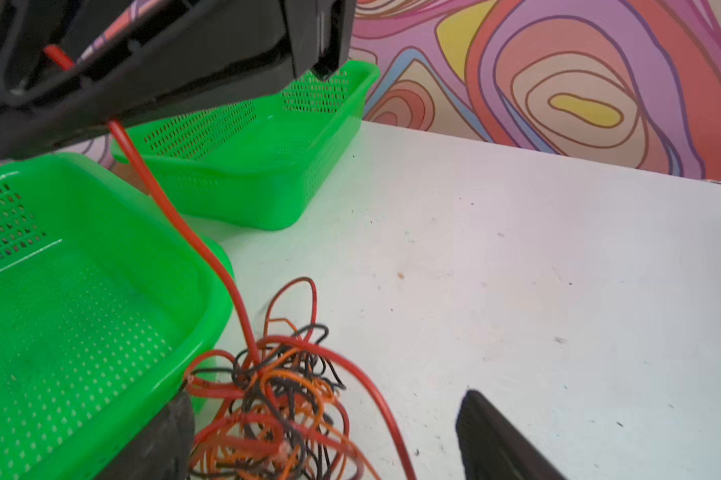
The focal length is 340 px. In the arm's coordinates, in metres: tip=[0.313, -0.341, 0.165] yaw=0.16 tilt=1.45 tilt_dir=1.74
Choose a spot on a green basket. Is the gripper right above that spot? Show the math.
Green basket: pixel (28, 307)
Spot straight below the gripper: below the picture
Offset right in the picture: about -0.305 m
Offset up in the picture: about 0.187 m
Picture right, in the arm's axes = (cos(yaw), sin(yaw)) = (cos(0.16), sin(0.16)) = (0.987, 0.159)
Picture up, in the arm's axes = (-sin(yaw), cos(yaw)) = (-0.159, 0.987)
Move = offset right * picture right + offset up * picture up = -0.305 * (0.987, 0.159) + 0.187 * (-0.159, 0.987) = (-0.331, 0.136) m
Goal = tip + move = (0.313, -0.341) + (-0.331, 0.136) = (-0.018, -0.205) m
Distance to move = sqrt((-0.331)^2 + 0.136^2) = 0.358 m
Lined up (within 0.02 m)? 0.358 >= 0.02, so no
